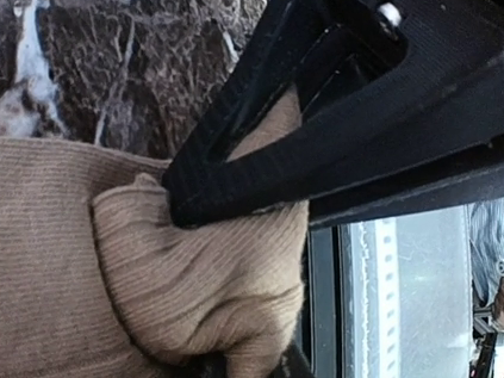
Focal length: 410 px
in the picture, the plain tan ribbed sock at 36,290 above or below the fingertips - Above
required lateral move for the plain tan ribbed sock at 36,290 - Left
